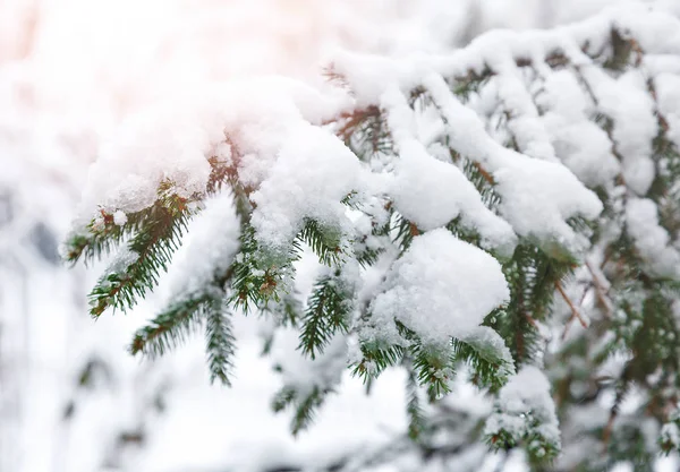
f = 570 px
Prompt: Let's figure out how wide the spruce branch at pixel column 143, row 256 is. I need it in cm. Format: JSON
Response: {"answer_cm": 3.5}

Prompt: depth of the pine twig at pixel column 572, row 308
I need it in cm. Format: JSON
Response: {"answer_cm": 51.1}

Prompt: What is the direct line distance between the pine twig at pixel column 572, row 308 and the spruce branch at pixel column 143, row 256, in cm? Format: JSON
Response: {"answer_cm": 36.9}

